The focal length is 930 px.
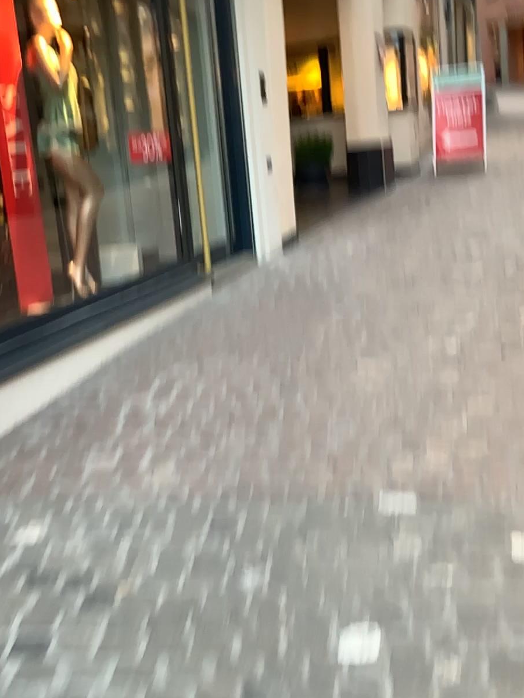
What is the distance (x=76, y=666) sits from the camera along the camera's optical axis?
2179mm

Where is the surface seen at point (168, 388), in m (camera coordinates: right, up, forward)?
(-0.43, -0.18, 4.26)

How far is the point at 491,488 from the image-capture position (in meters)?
3.09

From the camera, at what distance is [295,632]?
2.30m

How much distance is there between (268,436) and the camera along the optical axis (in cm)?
362

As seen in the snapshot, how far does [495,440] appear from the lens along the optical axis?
347 cm

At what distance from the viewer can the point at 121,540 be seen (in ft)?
9.22

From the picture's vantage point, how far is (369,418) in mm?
3747

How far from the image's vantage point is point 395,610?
7.83 feet

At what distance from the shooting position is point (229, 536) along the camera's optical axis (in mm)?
2814

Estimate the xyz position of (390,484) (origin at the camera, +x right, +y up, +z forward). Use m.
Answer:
(0.43, -0.45, 3.15)
